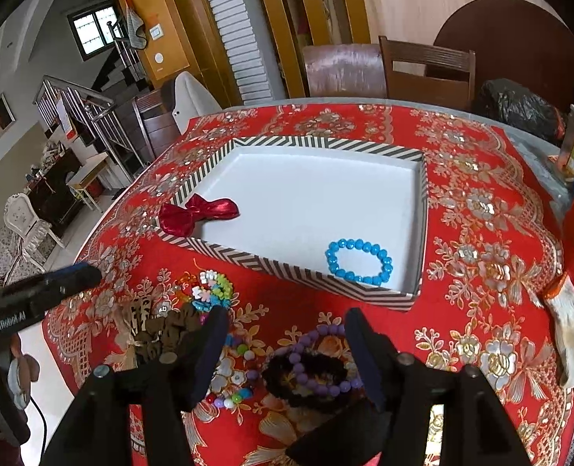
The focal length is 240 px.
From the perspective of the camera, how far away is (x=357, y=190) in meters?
0.31

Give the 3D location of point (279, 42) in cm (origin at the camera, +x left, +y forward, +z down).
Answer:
(2.9, 85.2, -88.3)

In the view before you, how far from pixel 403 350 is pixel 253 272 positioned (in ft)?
0.56

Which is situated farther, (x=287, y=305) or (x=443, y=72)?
(x=443, y=72)

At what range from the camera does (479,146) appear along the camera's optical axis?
1.104ft

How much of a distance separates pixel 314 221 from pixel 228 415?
22.7 cm

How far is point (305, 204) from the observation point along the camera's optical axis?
30.6cm

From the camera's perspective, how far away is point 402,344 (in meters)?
0.17

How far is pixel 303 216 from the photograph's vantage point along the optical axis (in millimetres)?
293

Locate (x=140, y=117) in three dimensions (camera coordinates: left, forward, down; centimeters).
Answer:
(78.3, 101.2, -63.8)

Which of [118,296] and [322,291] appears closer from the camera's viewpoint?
[322,291]

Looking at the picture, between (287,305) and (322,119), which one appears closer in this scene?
(287,305)

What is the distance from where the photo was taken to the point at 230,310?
22.9 cm

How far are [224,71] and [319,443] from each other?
1395mm

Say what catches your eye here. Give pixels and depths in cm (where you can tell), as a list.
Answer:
- shallow box (423, 200): 23.8 cm
- blue bead bracelet (359, 261)
- round table (491, 200)
- dark scrunchie (307, 377): 16.1 cm
- purple bead bracelet (319, 358)
- red bow (195, 216): 29.0 cm

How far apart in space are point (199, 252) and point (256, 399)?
191 millimetres

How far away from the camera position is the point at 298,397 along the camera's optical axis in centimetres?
14.6

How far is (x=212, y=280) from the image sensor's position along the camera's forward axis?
0.24 meters
